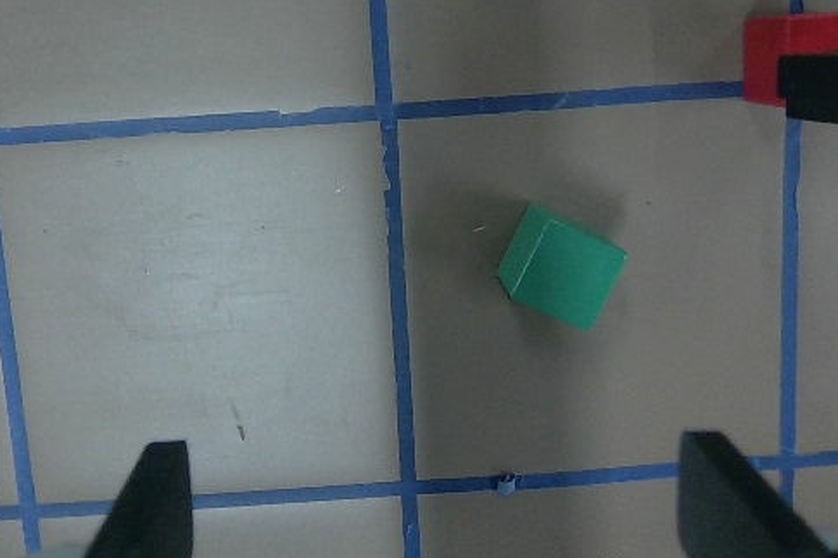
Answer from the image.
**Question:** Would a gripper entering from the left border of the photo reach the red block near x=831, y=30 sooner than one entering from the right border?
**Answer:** no

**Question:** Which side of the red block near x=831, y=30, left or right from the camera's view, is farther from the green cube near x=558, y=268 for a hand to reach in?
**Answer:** right

